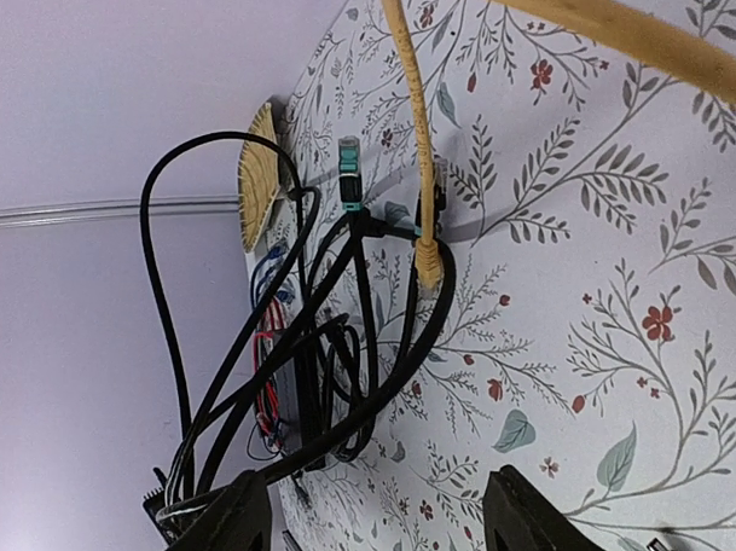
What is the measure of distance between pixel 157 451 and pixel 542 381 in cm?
79.7

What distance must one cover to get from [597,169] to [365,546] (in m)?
0.411

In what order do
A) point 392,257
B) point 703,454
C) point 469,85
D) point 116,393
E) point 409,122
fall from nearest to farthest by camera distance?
point 703,454
point 469,85
point 409,122
point 392,257
point 116,393

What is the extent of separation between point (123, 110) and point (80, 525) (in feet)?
2.603

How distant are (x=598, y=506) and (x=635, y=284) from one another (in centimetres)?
9.7

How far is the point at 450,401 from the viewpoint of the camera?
0.234 metres

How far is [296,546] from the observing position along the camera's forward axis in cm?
67.3

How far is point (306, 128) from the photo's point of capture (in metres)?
0.431

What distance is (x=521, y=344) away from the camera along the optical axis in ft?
0.598

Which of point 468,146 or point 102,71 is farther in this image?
point 102,71

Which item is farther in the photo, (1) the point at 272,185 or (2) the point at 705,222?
(1) the point at 272,185

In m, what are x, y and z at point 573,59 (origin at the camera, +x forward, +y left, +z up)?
(0.139, -0.084, 0.089)

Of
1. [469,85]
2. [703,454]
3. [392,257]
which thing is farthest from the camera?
[392,257]

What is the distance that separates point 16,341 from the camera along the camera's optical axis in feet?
1.983

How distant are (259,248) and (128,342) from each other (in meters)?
0.364

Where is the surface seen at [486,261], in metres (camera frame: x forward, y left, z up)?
(0.201, -0.059, 0.007)

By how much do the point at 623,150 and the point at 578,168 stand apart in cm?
2.2

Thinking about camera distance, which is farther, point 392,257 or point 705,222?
point 392,257

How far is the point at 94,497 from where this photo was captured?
62.5cm

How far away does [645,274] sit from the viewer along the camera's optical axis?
0.124 metres

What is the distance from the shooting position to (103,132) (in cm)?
46.9

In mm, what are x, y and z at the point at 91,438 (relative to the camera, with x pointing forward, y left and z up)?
(648, 552, -322)

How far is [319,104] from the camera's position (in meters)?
0.390
